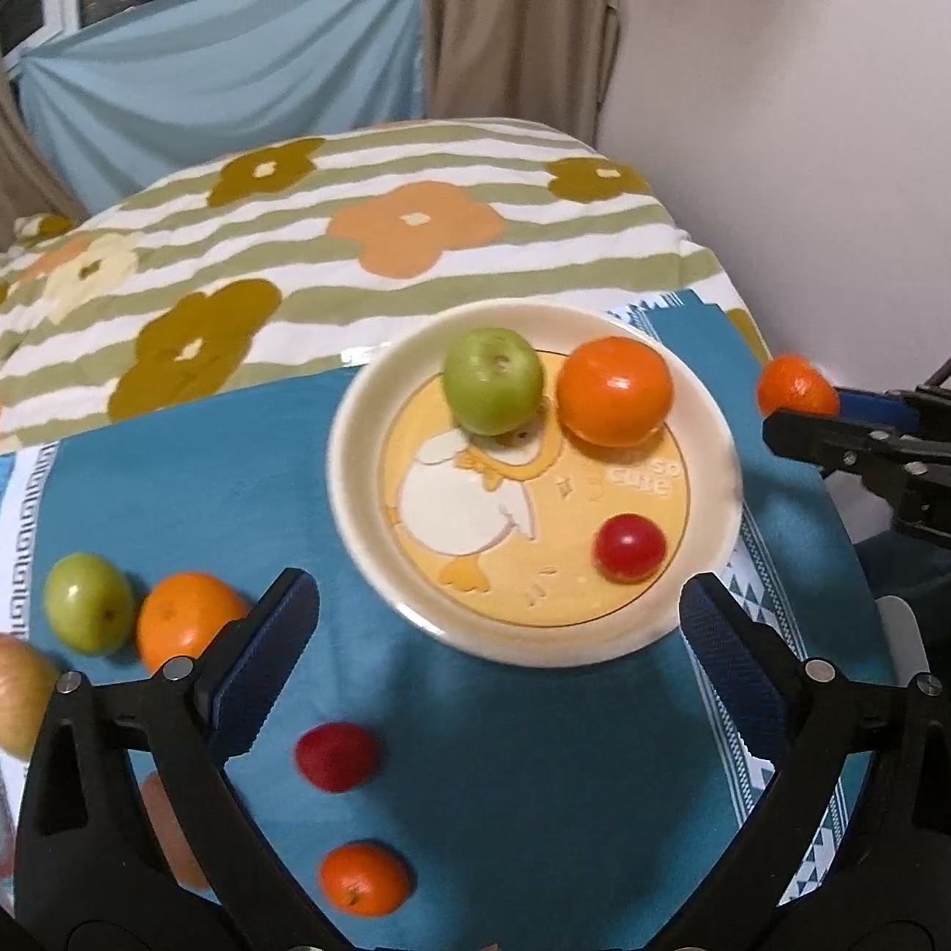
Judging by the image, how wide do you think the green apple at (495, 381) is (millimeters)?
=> 49 millimeters.
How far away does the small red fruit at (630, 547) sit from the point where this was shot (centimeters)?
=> 18.3 centimeters.
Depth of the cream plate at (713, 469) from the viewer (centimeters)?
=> 21.4 centimeters.
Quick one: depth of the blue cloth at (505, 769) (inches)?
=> 6.1 inches.
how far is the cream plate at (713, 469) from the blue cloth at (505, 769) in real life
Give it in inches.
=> 6.9 inches.
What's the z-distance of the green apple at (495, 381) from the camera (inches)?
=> 8.0 inches.
